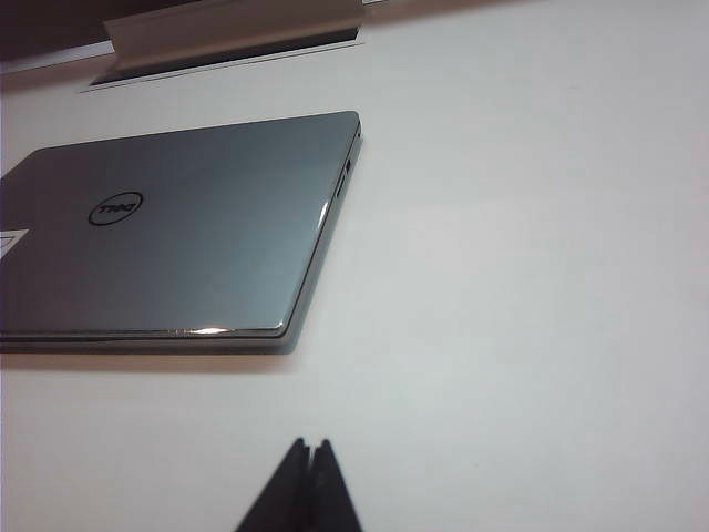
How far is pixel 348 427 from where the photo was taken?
0.218 metres

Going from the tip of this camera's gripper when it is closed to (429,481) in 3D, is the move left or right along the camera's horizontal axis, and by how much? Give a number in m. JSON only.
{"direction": "right", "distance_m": 0.035}

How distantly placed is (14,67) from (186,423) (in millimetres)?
863

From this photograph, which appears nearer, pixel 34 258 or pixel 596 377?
pixel 596 377

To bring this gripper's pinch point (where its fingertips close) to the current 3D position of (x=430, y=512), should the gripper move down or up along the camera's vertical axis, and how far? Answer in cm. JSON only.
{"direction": "down", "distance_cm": 5.4}

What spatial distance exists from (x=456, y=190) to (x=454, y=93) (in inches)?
5.71

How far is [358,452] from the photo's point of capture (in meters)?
0.208

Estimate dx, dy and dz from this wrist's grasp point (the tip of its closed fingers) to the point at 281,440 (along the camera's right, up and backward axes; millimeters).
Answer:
(-26, -40, -125)

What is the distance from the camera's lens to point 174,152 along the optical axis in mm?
414

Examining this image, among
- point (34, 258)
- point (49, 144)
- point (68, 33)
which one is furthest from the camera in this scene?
point (68, 33)

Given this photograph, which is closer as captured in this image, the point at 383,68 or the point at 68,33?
the point at 383,68

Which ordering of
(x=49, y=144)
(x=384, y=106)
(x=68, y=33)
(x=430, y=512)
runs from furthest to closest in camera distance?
(x=68, y=33) > (x=49, y=144) > (x=384, y=106) > (x=430, y=512)

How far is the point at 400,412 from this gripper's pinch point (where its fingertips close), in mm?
128

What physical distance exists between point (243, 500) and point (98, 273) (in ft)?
0.590

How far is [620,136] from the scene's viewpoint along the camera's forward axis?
13.23 inches

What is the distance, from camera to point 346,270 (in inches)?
11.59

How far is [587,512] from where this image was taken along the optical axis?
17.5 centimetres

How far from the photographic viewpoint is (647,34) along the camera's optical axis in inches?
17.40

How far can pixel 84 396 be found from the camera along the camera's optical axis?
26.4 centimetres

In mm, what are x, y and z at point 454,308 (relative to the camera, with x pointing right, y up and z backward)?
(48, -22, -255)

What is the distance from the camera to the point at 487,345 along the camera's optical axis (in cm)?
23.5

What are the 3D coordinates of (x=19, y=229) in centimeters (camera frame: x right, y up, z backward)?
(-25.1, 2.5, -37.1)

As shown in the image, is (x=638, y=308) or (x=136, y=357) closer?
(x=638, y=308)

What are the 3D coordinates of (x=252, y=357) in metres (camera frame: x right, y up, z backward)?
(-0.056, -0.048, -0.259)

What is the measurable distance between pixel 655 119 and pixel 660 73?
2.84 inches

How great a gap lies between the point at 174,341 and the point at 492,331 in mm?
160

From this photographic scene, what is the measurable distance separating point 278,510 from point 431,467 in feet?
0.433
